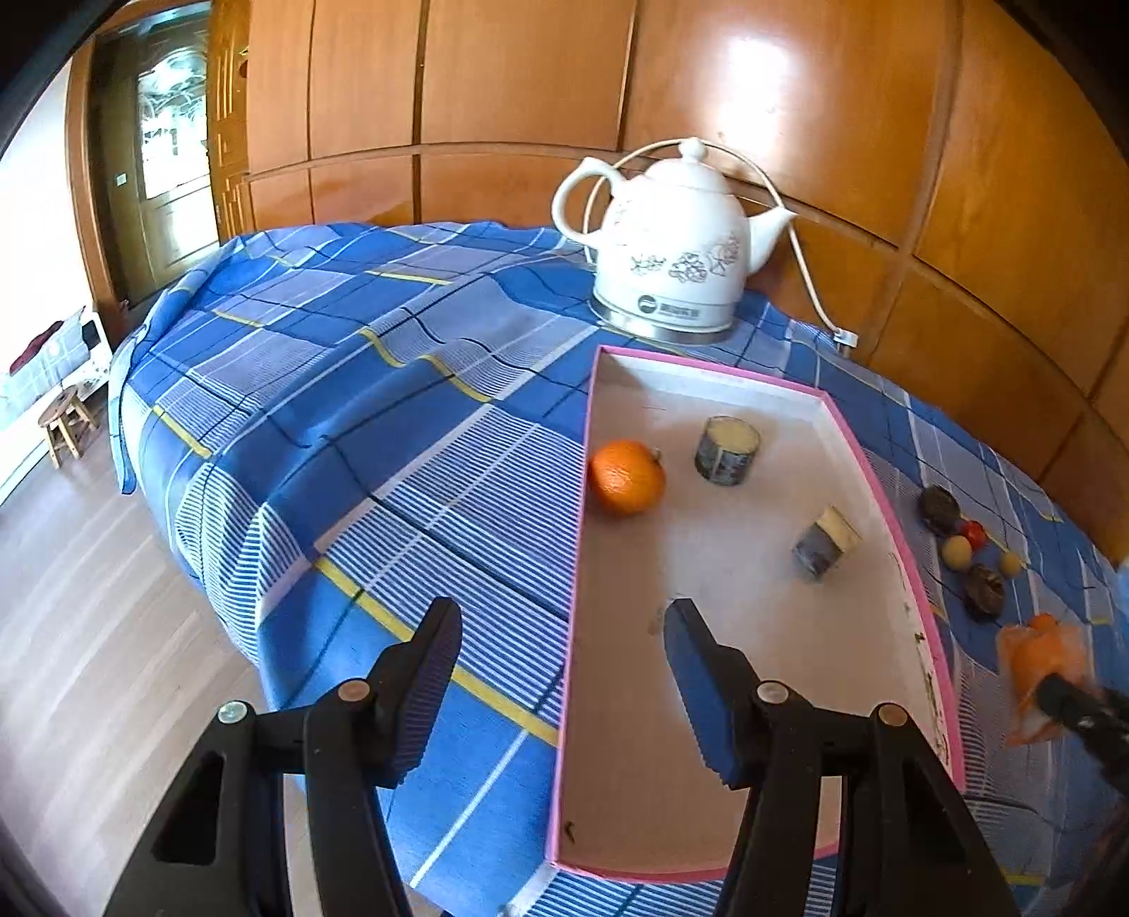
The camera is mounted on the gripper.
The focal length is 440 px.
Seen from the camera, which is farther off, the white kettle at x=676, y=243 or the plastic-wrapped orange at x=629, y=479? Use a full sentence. Between the white kettle at x=676, y=243 and the plastic-wrapped orange at x=629, y=479, the one lying at greater depth is the white kettle.
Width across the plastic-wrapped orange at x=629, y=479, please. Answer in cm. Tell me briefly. For the plastic-wrapped orange at x=629, y=479, the width is 3cm.
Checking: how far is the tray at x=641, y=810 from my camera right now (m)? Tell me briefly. Measured from the camera, the tray at x=641, y=810 is 0.13m away.
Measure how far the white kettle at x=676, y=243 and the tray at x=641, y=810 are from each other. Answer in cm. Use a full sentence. The 3D distance between the white kettle at x=676, y=243 and the tray at x=641, y=810 comes to 39cm.
